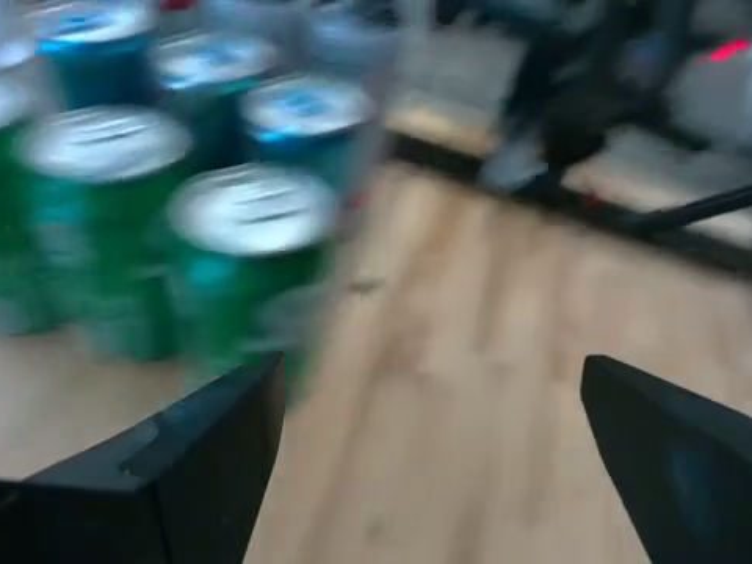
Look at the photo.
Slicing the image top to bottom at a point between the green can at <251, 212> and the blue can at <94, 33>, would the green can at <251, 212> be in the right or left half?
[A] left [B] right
[B]
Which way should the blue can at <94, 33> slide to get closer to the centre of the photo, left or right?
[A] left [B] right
[B]
